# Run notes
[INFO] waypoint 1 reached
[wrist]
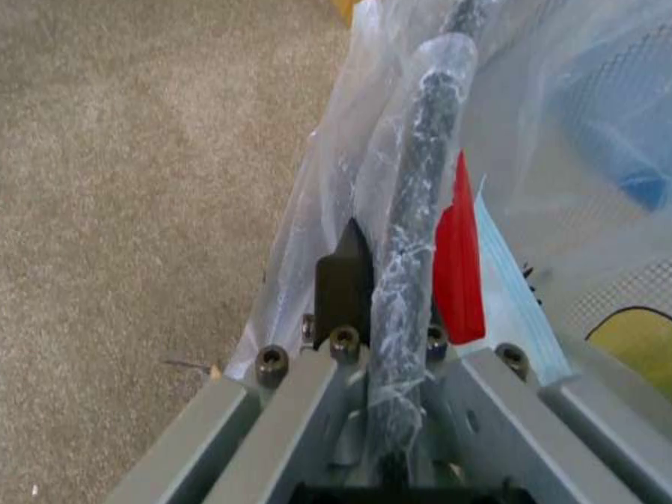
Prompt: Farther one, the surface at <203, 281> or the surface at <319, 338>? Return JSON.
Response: {"result": "surface at <203, 281>"}

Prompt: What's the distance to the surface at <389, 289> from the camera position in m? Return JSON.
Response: {"result_m": 0.094}

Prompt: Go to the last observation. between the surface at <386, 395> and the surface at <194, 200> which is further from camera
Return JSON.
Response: {"result": "surface at <194, 200>"}

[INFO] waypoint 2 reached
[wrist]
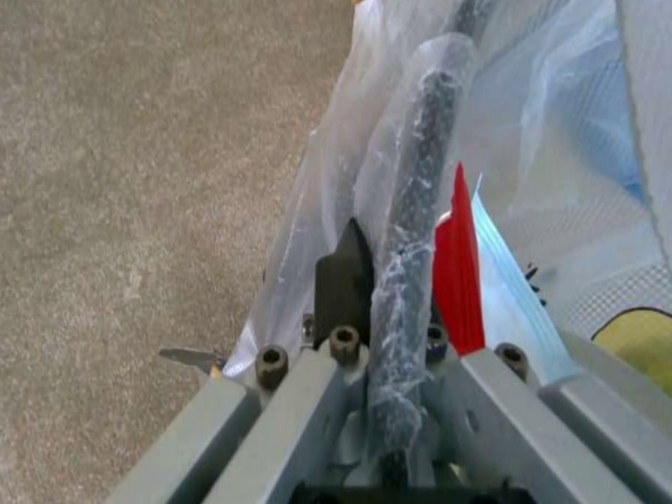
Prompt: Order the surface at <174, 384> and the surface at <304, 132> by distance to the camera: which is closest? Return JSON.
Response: {"result": "surface at <174, 384>"}

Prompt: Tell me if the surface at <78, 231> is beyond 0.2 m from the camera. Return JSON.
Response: {"result": true}

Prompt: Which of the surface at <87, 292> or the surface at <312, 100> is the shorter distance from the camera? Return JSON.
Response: {"result": "surface at <87, 292>"}

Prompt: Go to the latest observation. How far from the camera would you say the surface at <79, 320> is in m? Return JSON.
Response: {"result_m": 0.341}

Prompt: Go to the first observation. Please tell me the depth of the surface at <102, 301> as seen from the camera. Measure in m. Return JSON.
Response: {"result_m": 0.359}

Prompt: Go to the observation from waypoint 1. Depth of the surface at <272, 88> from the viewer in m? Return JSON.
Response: {"result_m": 0.521}

